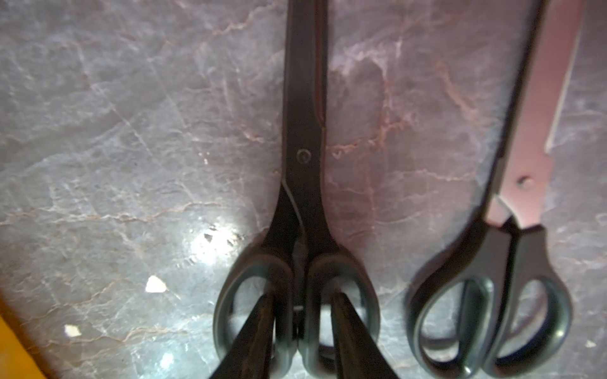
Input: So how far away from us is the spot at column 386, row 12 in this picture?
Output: 6.6 centimetres.
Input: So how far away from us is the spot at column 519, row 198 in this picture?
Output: 8.0 centimetres.
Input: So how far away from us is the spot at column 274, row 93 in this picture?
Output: 7.2 centimetres.
